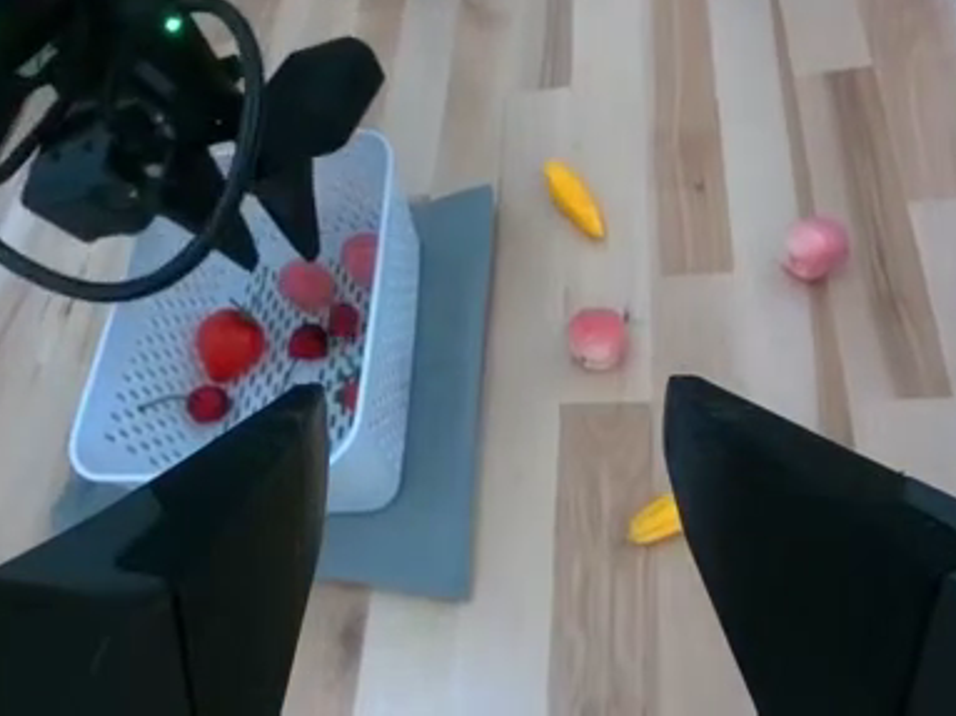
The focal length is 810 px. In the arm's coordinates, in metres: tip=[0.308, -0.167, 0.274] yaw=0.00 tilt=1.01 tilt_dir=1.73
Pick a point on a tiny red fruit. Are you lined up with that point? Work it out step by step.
Tiny red fruit: at (205, 400)
Spot straight below the gripper: below the image
Offset right in the image ~ -0.199 m
Offset up in the image ~ 0.163 m
Image right, in the arm's axes = (cos(yaw), sin(yaw)) = (cos(0.00), sin(0.00)) = (1.000, 0.000)
Image up, in the arm's axes = (-sin(yaw), cos(yaw)) = (0.000, 1.000)
Move = offset right * image right + offset up * image up = -0.199 * (1.000, 0.000) + 0.163 * (0.000, 1.000) = (-0.199, 0.163) m
Goal = tip + move = (0.308, -0.167) + (-0.199, 0.163) = (0.109, -0.004) m
Distance to move = sqrt((-0.199)**2 + 0.163**2) = 0.257 m
Lined up (within 0.02 m)? 0.257 >= 0.02, so no
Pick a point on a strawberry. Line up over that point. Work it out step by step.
Strawberry: at (228, 340)
Spot straight below the gripper: below the image
Offset right in the image ~ -0.185 m
Offset up in the image ~ 0.193 m
Image right, in the arm's axes = (cos(yaw), sin(yaw)) = (cos(0.00), sin(0.00)) = (1.000, 0.000)
Image up, in the arm's axes = (-sin(yaw), cos(yaw)) = (0.000, 1.000)
Move = offset right * image right + offset up * image up = -0.185 * (1.000, 0.000) + 0.193 * (0.000, 1.000) = (-0.185, 0.193) m
Goal = tip + move = (0.308, -0.167) + (-0.185, 0.193) = (0.123, 0.026) m
Distance to move = sqrt((-0.185)**2 + 0.193**2) = 0.267 m
Lined up before the move (within 0.02 m)? 0.267 >= 0.02, so no
